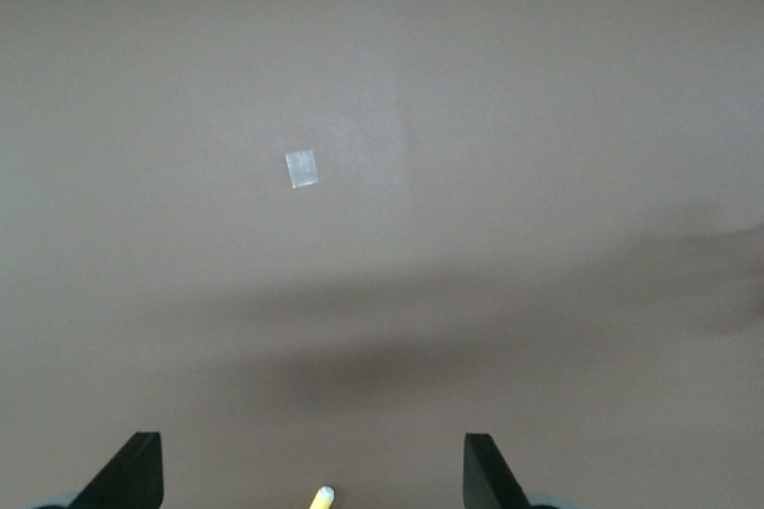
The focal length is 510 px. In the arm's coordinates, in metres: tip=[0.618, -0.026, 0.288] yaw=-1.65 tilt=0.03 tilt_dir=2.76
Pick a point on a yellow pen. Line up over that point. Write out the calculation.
Yellow pen: at (322, 501)
Where the gripper would land: (337, 283)
Gap right in the image ≈ -0.018 m
Gap up in the image ≈ -0.200 m
Image right, in the arm's axes = (cos(yaw), sin(yaw)) = (cos(-1.65), sin(-1.65)) = (-0.079, -0.997)
Image up, in the arm's axes = (-sin(yaw), cos(yaw)) = (0.997, -0.079)
Move = gap right × image right + gap up × image up = -0.018 × (-0.079, -0.997) + (-0.200) × (0.997, -0.079) = (-0.198, 0.034) m
New position = tip + move = (0.618, -0.026) + (-0.198, 0.034) = (0.420, 0.008) m
Distance to move = √((-0.198)² + 0.034²) = 0.201 m
Lined up before moving (within 0.02 m)? 0.201 ≥ 0.02, so no
